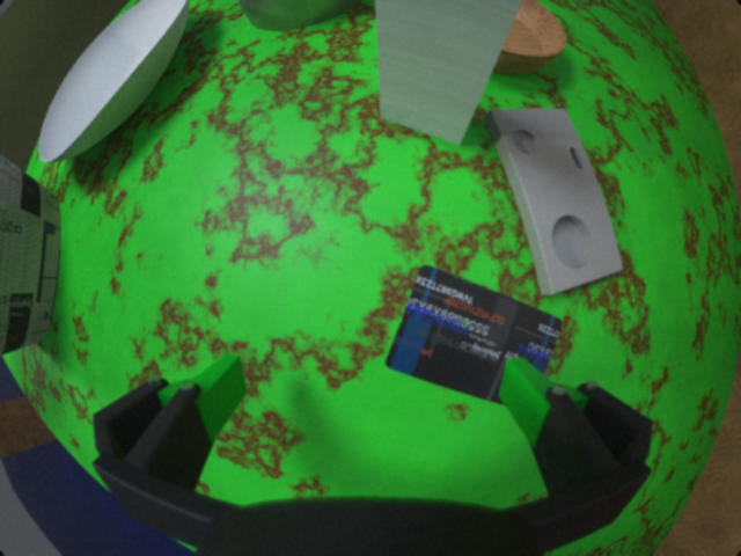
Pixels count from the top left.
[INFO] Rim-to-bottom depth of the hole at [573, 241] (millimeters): 8
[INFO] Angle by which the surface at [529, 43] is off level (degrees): 0
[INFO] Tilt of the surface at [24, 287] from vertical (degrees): 11
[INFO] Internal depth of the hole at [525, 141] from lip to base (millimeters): 3
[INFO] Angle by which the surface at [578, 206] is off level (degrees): 0
